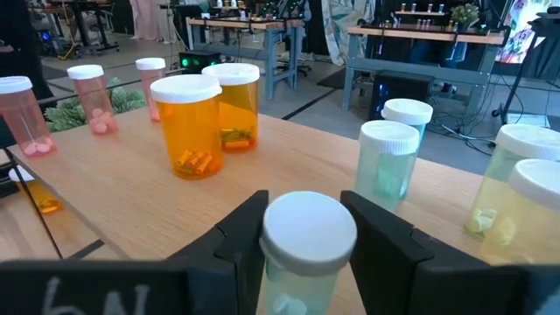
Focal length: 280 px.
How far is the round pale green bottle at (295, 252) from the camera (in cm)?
7.8
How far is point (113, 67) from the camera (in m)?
4.212
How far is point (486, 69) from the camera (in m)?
2.599
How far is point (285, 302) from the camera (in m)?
0.096
